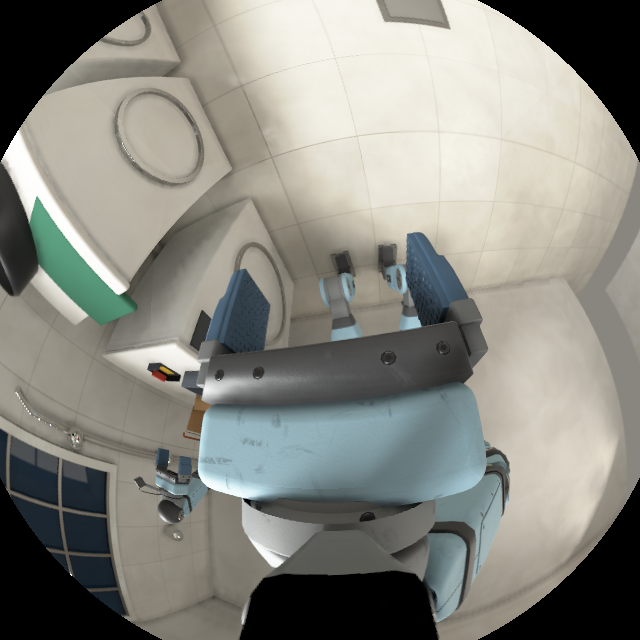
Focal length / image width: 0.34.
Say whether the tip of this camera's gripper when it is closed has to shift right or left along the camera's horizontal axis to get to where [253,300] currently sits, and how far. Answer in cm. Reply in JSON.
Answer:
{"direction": "left", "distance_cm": 4.6}

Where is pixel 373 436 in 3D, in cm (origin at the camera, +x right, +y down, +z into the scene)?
(1.4, 3.0, 4.9)

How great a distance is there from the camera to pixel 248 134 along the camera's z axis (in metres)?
0.70

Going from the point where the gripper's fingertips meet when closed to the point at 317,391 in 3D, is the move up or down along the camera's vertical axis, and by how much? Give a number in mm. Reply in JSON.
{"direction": "down", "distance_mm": 50}

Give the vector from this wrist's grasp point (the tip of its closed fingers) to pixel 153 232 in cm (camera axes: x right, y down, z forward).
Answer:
(-45.6, -20.7, 29.7)

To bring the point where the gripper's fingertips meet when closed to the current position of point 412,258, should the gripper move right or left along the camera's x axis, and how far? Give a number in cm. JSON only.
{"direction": "right", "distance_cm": 4.3}

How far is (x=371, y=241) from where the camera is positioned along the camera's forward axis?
1.24m

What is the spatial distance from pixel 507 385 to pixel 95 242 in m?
2.05

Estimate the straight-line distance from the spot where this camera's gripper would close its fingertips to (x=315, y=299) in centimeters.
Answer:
157.1

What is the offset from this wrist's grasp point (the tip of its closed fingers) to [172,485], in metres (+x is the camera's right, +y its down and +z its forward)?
(-0.380, 0.449, 0.209)

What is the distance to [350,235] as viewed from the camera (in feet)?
3.98

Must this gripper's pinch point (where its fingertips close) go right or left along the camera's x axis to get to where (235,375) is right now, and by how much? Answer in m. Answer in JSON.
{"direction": "left", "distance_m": 0.036}

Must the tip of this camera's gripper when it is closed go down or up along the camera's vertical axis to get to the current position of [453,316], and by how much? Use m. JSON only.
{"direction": "down", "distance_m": 0.028}

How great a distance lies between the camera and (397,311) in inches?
64.95

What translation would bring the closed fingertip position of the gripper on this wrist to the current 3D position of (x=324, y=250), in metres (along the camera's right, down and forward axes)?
(0.023, -0.409, 1.179)

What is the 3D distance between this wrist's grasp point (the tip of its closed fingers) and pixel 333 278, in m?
0.79

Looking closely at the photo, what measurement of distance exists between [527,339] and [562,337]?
1.569 ft

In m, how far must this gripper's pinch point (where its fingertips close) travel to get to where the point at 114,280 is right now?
0.50

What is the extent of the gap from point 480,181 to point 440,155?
1.040 feet

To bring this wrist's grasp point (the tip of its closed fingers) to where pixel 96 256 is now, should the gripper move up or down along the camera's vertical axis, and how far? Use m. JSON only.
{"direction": "up", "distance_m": 0.104}
